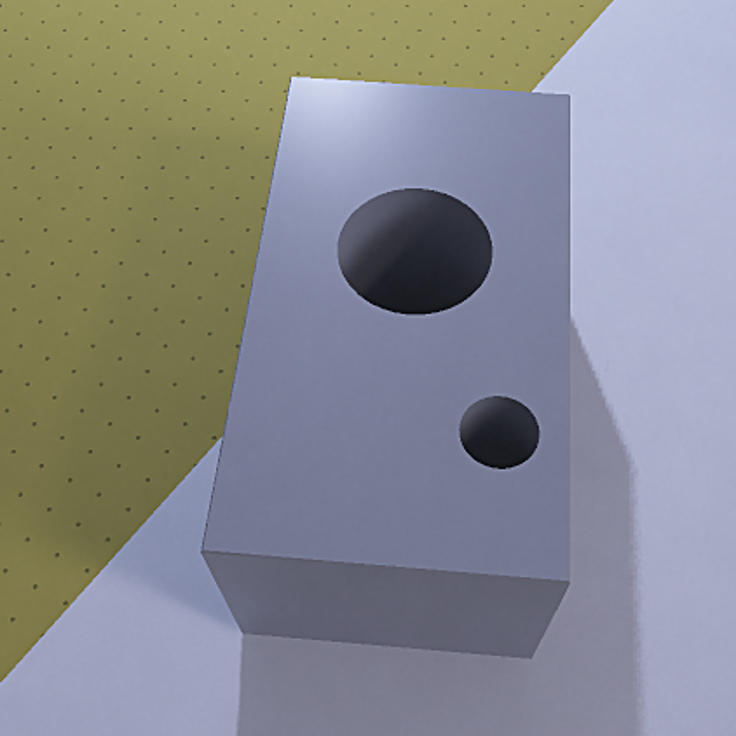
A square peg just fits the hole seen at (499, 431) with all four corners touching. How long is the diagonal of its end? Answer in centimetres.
2.1 cm
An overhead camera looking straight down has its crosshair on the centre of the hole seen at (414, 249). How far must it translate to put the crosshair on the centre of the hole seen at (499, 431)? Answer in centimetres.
6.2 cm
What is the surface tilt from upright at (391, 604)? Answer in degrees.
0°
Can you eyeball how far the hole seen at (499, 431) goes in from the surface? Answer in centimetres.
3.1 cm
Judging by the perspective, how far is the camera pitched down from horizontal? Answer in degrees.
61°
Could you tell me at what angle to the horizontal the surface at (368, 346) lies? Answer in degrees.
0°
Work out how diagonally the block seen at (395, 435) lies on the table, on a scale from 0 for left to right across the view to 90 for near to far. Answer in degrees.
84°
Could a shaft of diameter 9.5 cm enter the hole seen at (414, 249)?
Nope
